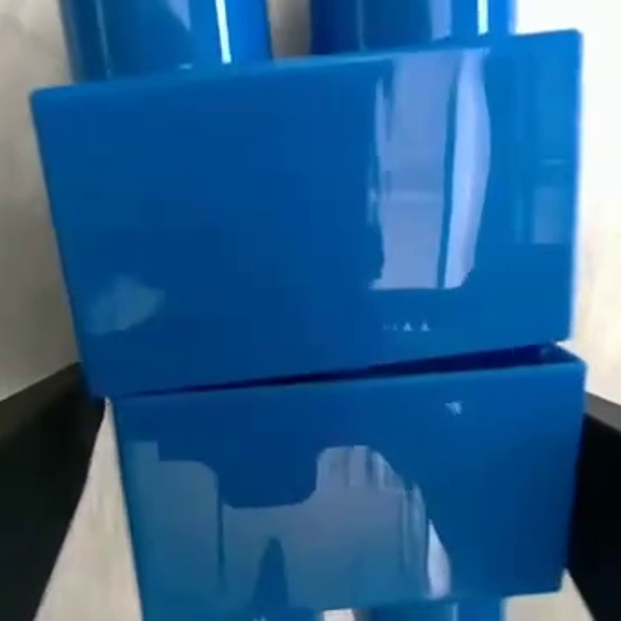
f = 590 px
In the wrist camera image, pointing straight at the blue block at x=309, y=313 requires the gripper to move up.
